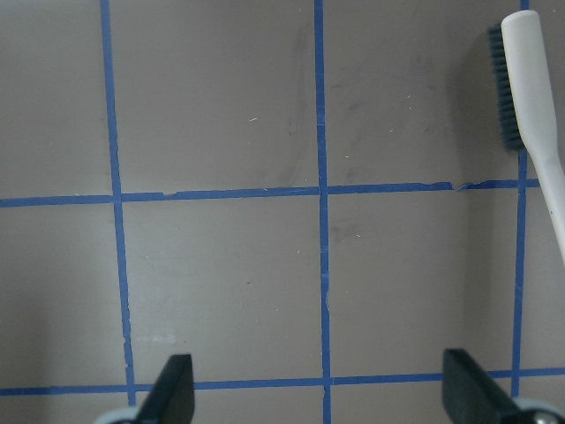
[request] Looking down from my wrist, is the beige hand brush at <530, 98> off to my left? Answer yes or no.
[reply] No
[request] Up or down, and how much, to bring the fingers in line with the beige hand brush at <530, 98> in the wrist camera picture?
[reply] Looks like 14.8cm up.
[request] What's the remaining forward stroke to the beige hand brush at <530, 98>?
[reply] Looks like 27.9cm.
